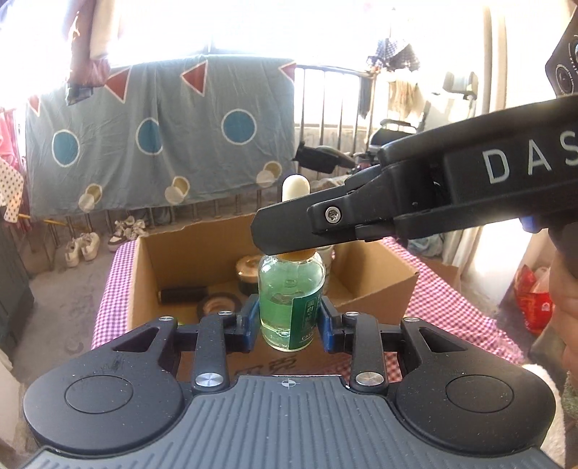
0.2 metres: is the spot at 190,263 farther than that from the camera?
a) No
b) Yes

b

From this vantage point, how far off is the spot at 438,267?
a) 0.593 metres
b) 1.103 metres
c) 0.172 metres
d) 0.319 metres

b

Please compute the straight-line distance between the spot at 470,107 and the spot at 514,278.
a) 1.430 metres
b) 0.622 metres
c) 0.410 metres
d) 0.943 metres

d

Could you estimate how far the spot at 514,278 is from the camera?
a) 0.854 metres
b) 1.726 metres

a

Seen from the camera, which is farther off, the spot at 104,184 or the spot at 481,354?
a) the spot at 481,354
b) the spot at 104,184

b

Tell me how far into the scene the spot at 83,328 sits, measured from the camera.
a) 1.323 metres
b) 0.793 metres

b

What is the distance between the camera and the spot at 470,107?
a) 3.577 metres
b) 1.131 metres
c) 2.012 metres

b

